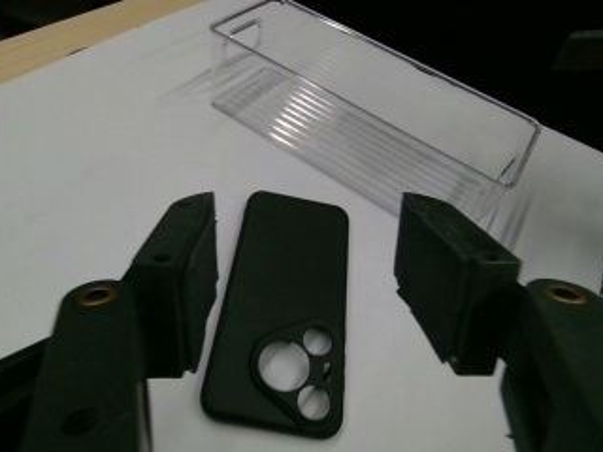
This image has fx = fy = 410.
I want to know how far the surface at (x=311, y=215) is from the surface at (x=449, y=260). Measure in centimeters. About 22.5 centimeters.
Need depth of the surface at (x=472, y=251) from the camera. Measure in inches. I'd estimate 3.2 inches.
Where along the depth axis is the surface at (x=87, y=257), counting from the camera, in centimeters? The surface at (x=87, y=257) sits about 25.9 centimeters away.
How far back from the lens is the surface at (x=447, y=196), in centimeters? 36.0 centimeters, roughly.
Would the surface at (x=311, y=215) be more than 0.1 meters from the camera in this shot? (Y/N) Y
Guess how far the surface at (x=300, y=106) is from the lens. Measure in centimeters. The surface at (x=300, y=106) sits about 39.9 centimeters away.
